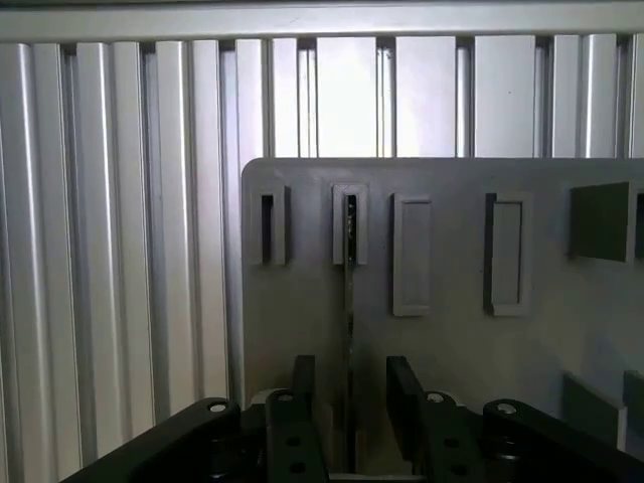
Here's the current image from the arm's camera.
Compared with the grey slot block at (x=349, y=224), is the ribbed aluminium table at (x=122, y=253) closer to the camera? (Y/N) N
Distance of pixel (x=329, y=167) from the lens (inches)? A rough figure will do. 8
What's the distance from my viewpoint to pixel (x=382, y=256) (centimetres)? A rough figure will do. 19
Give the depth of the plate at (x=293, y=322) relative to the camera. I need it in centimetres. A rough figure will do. 20
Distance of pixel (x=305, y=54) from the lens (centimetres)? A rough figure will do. 20
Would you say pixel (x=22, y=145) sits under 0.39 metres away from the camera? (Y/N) Y
